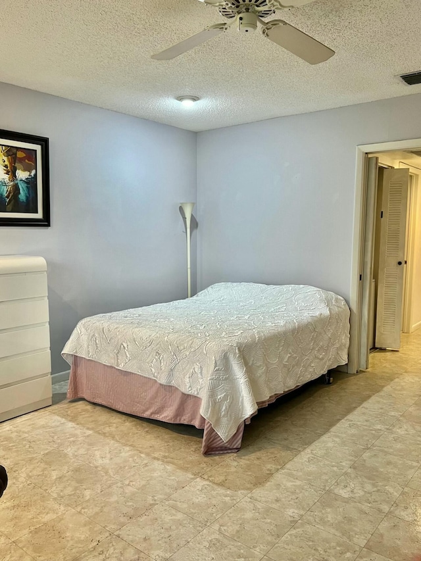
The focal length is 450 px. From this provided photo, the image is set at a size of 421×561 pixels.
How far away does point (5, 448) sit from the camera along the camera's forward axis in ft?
9.00

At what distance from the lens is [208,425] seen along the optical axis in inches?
104

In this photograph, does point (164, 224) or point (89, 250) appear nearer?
point (89, 250)

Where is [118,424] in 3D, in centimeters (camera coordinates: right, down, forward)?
(-64, 100, 312)

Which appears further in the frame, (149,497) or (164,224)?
(164,224)

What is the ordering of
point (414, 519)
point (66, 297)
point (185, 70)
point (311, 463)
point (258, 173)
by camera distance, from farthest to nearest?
point (258, 173), point (66, 297), point (185, 70), point (311, 463), point (414, 519)

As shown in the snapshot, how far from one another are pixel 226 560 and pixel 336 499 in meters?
0.70

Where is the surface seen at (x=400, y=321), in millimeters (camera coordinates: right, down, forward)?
(2101, 451, 4957)

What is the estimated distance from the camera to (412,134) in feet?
12.2

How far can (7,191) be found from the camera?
3.45m

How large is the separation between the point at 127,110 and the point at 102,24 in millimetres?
1765

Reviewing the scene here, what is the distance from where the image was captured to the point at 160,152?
4.73 meters

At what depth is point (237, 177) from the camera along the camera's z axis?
4.84 m

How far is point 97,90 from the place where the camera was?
3.57 m

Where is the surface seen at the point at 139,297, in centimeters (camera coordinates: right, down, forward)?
(-73, 18, 463)

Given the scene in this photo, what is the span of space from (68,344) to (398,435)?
8.04ft

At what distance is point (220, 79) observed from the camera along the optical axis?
3322 millimetres

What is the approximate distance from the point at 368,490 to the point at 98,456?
5.00 feet

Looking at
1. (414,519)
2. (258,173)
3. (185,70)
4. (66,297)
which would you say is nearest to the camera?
(414,519)

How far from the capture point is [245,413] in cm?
262

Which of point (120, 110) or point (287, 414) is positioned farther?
point (120, 110)

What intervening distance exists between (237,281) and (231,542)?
10.7 ft

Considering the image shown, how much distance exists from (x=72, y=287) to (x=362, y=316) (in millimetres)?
2700
